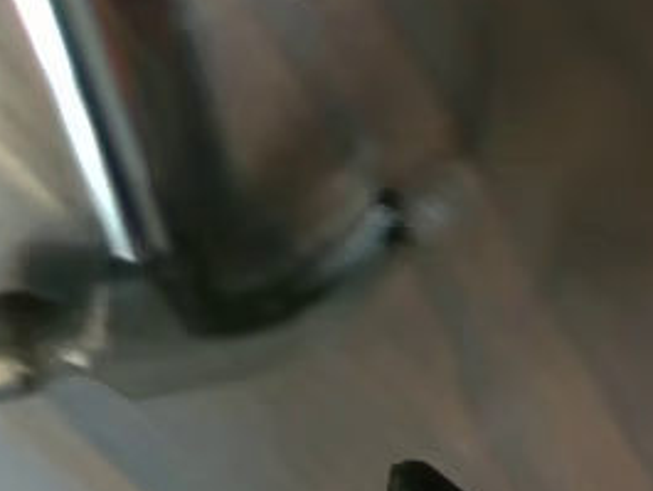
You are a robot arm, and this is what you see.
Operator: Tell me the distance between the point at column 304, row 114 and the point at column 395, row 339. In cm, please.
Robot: 4.1 cm.
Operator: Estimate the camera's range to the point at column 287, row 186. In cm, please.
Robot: 11.5 cm.
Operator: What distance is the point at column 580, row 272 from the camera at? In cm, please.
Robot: 12.4 cm.
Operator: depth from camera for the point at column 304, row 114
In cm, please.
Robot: 10.9 cm.
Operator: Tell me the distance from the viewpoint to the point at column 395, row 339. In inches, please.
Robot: 5.1 in.
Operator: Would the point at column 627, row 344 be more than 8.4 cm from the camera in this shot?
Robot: Yes.
